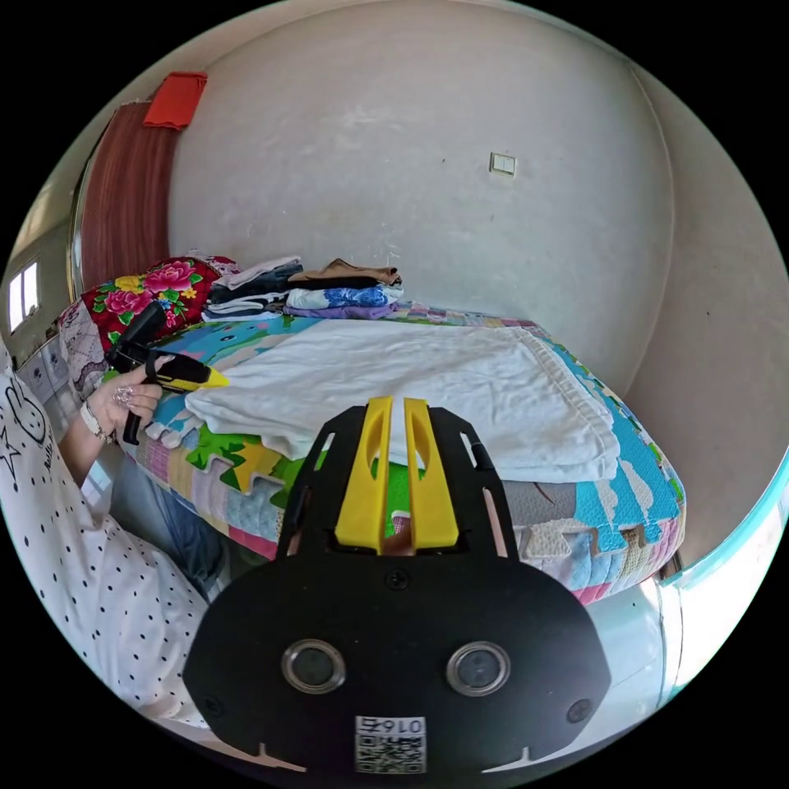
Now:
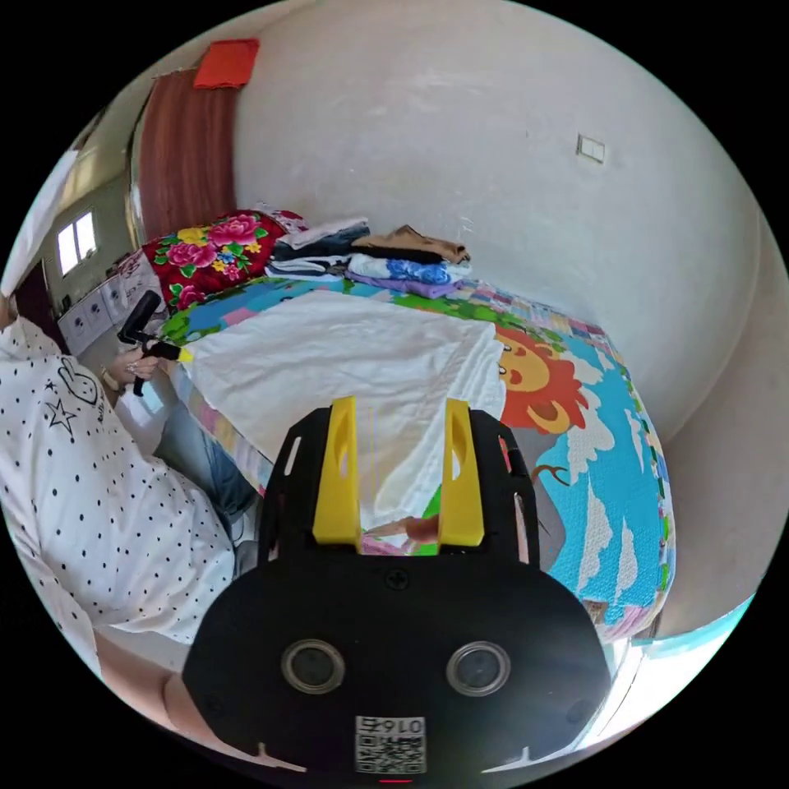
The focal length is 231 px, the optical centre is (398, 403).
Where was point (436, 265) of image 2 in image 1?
[372, 287]
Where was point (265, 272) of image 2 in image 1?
[202, 317]
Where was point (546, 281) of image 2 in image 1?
[473, 291]
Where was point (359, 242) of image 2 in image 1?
[295, 277]
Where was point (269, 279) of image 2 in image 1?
[206, 323]
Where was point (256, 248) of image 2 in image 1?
[192, 294]
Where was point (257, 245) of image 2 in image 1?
[193, 290]
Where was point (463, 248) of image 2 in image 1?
[395, 270]
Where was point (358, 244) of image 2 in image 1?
[294, 279]
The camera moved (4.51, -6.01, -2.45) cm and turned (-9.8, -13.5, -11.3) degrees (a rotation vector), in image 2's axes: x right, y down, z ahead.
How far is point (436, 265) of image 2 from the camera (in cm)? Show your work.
Same point in image 1: (372, 287)
Lens distortion: too large to triangulate
Depth by eye ≈ 70.3 cm
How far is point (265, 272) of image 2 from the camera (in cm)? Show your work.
Same point in image 1: (202, 317)
Lens distortion: too large to triangulate
Depth by eye ≈ 94.6 cm
